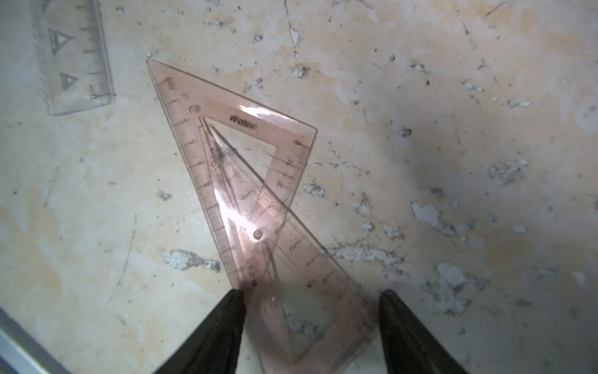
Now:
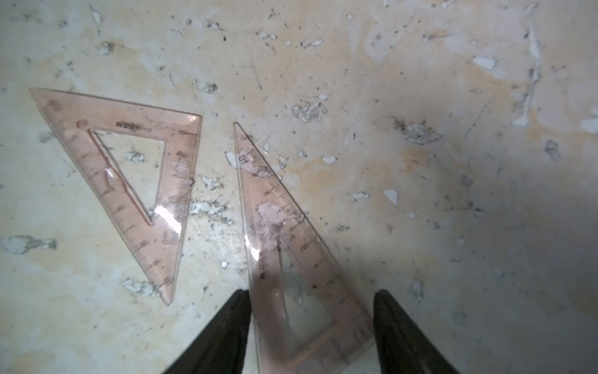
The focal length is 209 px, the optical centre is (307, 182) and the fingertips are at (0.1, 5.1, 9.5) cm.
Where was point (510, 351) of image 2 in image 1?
out of view
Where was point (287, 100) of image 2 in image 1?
[484, 159]
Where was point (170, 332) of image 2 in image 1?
out of view
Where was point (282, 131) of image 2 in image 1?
[475, 191]
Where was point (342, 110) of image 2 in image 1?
[541, 179]
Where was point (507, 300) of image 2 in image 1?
out of view
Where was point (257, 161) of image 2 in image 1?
[442, 218]
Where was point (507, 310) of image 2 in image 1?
out of view
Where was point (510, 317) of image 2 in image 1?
out of view
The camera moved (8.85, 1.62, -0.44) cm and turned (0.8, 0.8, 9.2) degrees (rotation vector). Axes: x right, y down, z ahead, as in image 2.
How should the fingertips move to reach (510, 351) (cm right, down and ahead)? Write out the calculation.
Match in image 1: out of view, so can't triangulate
Depth ≈ 10.2 cm
Right of the camera ≈ 9.9 cm
Down from the camera ≈ 7.7 cm
From the fingertips = (right, down, depth) - fingertips = (9.9, 7.7, 10.2) - (0.1, 5.1, 9.5) = (9.8, 2.6, 0.7) cm
Between the fingers? no
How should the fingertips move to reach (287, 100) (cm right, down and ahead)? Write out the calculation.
Match in image 1: (484, 159)
Lens distortion: small
With the camera's turn undone = (484, 159) rotated by (-0.8, -0.8, -9.2) degrees = (473, 135)
Disparity in x = 473 - 287 = 186 px
Pixels from centre = 473 - 307 = 166 px
Depth = (focal length × move right - pixels from centre × move ahead) / disparity = (209 × 8.85 - 166 × (-0.44)) / 186 = (1849.65 - (-73.04)) / 186 = 1922.69 / 186 = 10.3 cm
Right of the camera ≈ -1.0 cm
Down from the camera ≈ -3.8 cm
From the fingertips = (right, down, depth) - fingertips = (-1.0, -3.8, 10.3) - (0.1, 5.1, 9.5) = (-1.1, -8.9, 0.8) cm
Between the fingers? no
